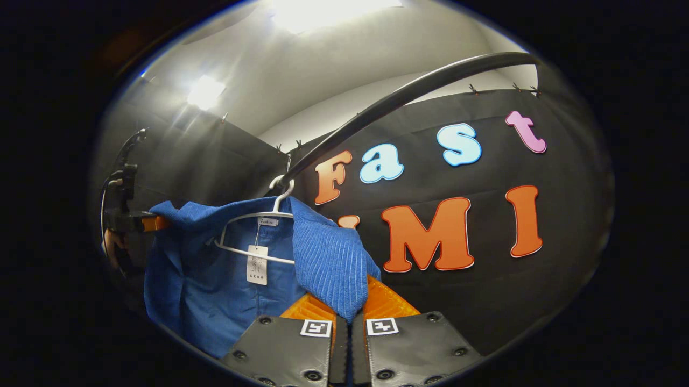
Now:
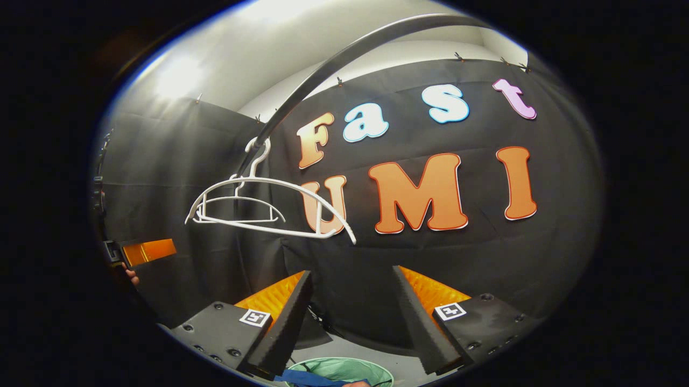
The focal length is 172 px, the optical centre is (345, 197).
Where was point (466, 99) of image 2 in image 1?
[479, 138]
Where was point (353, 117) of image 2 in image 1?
[370, 158]
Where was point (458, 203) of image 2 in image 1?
[465, 245]
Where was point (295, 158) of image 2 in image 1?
[312, 194]
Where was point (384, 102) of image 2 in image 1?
[401, 144]
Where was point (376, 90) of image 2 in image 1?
[393, 130]
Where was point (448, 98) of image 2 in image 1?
[462, 138]
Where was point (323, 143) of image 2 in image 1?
[340, 181]
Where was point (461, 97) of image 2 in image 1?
[474, 136]
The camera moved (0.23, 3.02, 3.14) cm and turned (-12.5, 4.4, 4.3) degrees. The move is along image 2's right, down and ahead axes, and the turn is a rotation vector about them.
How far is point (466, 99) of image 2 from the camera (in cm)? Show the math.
Match in image 1: (479, 138)
Lens distortion: too large to triangulate
Estimated depth ~ 51.0 cm
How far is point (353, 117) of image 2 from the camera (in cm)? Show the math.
Match in image 1: (370, 158)
Lens distortion: too large to triangulate
Estimated depth ~ 84.3 cm
